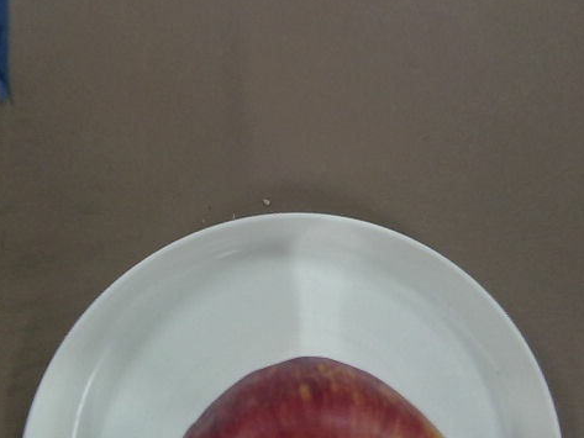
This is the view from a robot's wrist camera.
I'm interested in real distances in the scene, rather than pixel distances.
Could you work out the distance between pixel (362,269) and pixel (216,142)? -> 0.071m
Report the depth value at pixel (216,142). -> 0.212m
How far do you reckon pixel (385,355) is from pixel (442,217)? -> 0.056m
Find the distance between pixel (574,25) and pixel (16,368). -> 0.246m
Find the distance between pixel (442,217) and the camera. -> 0.218m
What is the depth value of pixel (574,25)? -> 0.225m
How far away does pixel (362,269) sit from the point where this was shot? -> 0.208m
